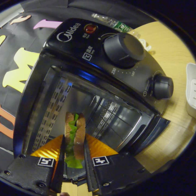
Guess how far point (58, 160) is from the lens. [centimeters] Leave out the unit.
5.7
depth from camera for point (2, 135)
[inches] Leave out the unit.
11.8
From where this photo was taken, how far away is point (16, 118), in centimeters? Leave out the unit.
6.5
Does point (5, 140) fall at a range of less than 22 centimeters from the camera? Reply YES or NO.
NO
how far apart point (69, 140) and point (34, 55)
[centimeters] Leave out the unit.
61.0
